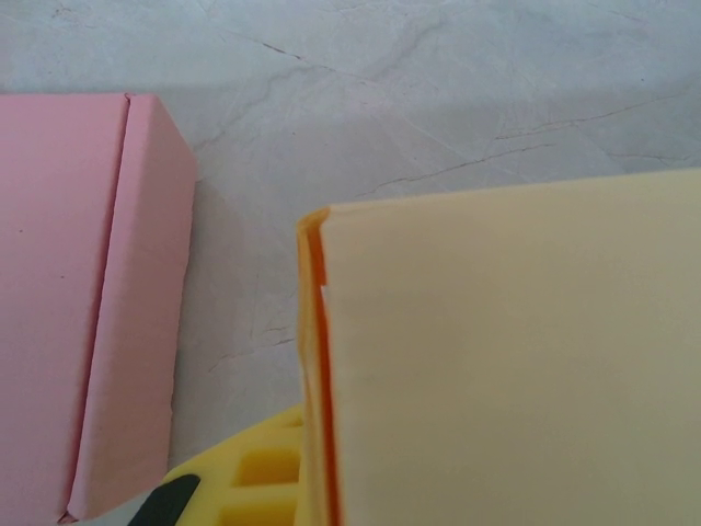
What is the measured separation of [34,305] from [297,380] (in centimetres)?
7.2

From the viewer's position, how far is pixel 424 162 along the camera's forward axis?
0.154 m

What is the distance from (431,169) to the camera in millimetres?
153

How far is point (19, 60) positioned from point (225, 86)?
0.285 ft

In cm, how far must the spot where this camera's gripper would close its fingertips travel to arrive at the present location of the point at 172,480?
4.1

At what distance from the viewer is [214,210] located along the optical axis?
15.1 cm

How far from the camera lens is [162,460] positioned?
123 millimetres

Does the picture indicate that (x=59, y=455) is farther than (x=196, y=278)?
No

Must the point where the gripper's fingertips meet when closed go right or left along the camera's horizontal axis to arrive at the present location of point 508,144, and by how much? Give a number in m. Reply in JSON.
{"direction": "right", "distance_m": 0.059}

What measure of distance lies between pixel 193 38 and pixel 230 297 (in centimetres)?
11.0

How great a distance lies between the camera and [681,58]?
0.534ft

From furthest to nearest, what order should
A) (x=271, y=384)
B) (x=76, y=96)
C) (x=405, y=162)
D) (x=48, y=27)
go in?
1. (x=48, y=27)
2. (x=405, y=162)
3. (x=271, y=384)
4. (x=76, y=96)

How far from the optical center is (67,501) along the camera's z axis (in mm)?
88

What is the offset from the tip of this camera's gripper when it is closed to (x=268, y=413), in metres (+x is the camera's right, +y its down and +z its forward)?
(-0.024, 0.011, 0.039)

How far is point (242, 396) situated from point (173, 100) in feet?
0.375

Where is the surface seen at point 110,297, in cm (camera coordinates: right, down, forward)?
(-5.4, 0.8, 9.9)

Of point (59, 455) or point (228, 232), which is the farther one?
point (228, 232)

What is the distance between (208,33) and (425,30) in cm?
8.8

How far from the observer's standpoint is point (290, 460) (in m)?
0.069

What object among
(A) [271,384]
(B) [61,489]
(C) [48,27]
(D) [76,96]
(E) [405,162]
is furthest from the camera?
(C) [48,27]

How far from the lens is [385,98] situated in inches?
6.38

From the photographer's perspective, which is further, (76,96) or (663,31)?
(663,31)

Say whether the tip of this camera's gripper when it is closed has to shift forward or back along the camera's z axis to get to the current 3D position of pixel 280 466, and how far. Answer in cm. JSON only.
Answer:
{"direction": "back", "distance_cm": 2.3}

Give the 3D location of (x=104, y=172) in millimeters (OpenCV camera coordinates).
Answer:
(-60, -23, 106)

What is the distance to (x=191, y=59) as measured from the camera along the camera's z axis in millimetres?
170

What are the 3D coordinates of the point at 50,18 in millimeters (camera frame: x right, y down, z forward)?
(-123, -103, 179)

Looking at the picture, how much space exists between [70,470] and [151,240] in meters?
0.055
